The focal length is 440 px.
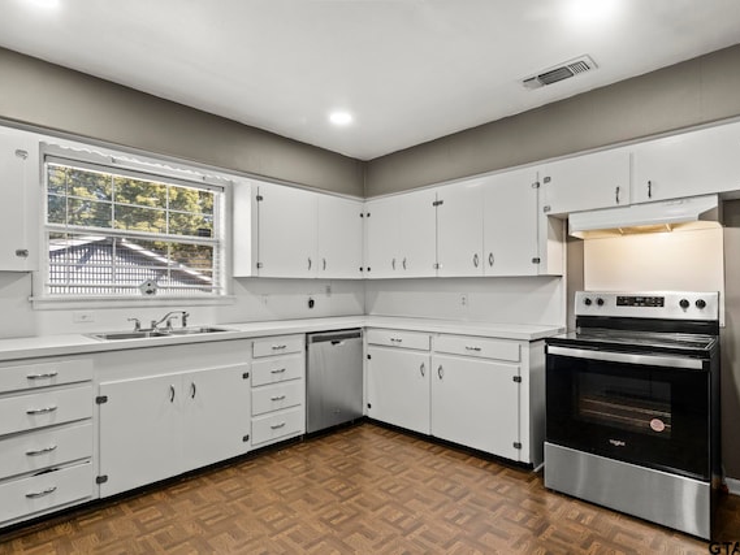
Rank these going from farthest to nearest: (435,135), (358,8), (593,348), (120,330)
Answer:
(435,135), (120,330), (593,348), (358,8)

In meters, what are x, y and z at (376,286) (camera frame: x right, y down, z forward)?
(0.07, 0.10, 4.96)

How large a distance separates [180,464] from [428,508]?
1587 millimetres

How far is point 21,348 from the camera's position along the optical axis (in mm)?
2268

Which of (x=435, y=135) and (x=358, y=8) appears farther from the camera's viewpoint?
(x=435, y=135)

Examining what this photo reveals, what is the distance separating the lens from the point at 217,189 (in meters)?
3.87

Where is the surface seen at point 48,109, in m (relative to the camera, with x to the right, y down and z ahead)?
(-2.01, -1.05, 2.74)

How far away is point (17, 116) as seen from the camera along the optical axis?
104 inches

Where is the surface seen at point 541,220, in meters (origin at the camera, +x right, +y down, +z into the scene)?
(1.30, -0.43, 3.40)

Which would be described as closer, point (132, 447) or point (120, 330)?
point (132, 447)

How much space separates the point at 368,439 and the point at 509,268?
181 cm

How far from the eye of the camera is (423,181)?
434 cm

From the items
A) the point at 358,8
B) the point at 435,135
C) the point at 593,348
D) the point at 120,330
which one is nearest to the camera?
the point at 358,8

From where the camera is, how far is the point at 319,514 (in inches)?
98.1

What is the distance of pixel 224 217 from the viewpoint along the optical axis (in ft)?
12.7

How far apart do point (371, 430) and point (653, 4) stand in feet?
11.4

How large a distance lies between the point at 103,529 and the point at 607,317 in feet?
10.8

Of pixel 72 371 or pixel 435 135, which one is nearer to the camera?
pixel 72 371

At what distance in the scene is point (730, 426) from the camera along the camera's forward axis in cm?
279

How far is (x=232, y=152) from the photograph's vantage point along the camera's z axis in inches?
146

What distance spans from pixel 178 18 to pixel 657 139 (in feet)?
9.63

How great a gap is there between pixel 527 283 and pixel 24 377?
3466 mm

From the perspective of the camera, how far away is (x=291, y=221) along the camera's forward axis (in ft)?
13.4
